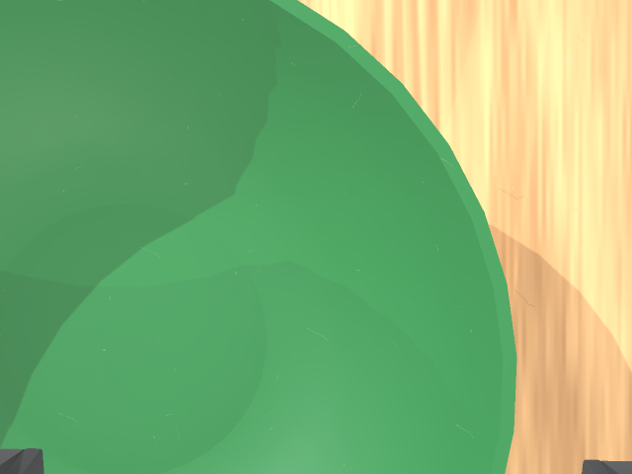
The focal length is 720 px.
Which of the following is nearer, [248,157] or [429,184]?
[429,184]

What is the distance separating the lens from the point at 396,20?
200 mm

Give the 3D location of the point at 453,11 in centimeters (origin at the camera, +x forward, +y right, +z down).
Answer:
(20.1, 3.8, -6.3)

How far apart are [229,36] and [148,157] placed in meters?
0.05

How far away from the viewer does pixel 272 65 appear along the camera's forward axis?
0.16 m

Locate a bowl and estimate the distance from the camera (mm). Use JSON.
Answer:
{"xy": [194, 248], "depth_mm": 196}

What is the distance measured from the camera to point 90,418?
0.646ft

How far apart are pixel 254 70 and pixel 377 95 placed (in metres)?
0.03

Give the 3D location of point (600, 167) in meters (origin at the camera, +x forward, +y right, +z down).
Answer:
(0.206, 0.082, -0.020)

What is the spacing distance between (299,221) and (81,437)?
0.08 m

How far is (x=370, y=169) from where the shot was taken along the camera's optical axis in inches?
6.64

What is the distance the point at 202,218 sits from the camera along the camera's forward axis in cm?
19.6

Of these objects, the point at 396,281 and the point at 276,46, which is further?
the point at 396,281

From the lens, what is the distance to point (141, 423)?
0.20 metres

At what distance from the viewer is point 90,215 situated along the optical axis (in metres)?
0.19

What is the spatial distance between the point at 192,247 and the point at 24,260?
1.74 inches

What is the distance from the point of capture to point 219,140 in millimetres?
186
